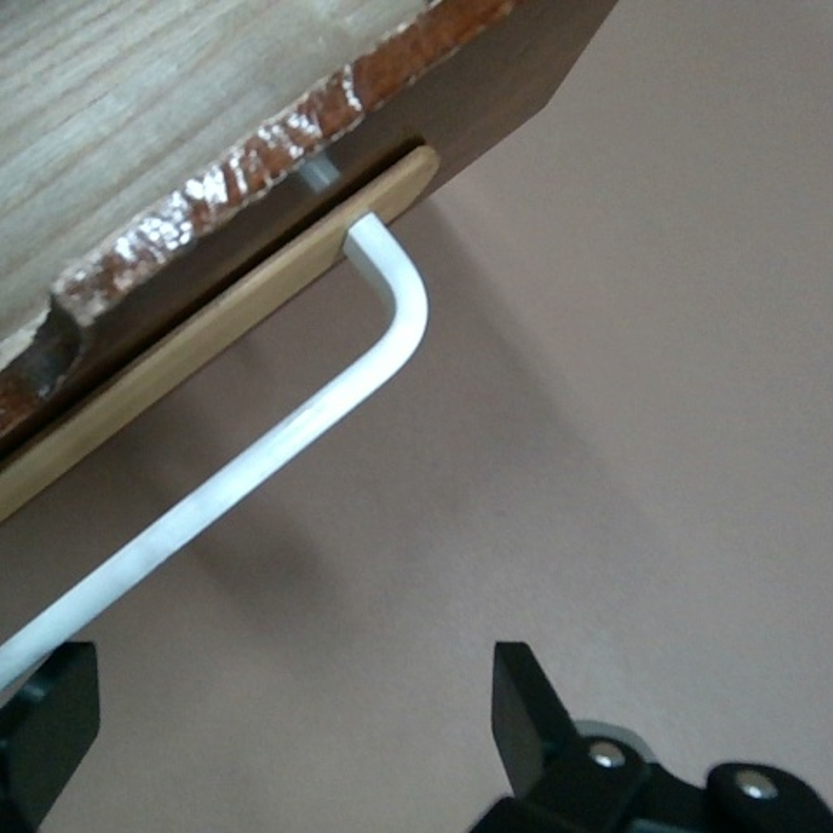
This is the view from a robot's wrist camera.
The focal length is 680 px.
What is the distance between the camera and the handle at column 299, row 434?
5.4 inches, roughly.
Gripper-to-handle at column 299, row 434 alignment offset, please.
The move is 0.1 inches right and 2.4 inches up.
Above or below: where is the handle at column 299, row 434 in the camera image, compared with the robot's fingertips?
In the camera image, the handle at column 299, row 434 is above the robot's fingertips.
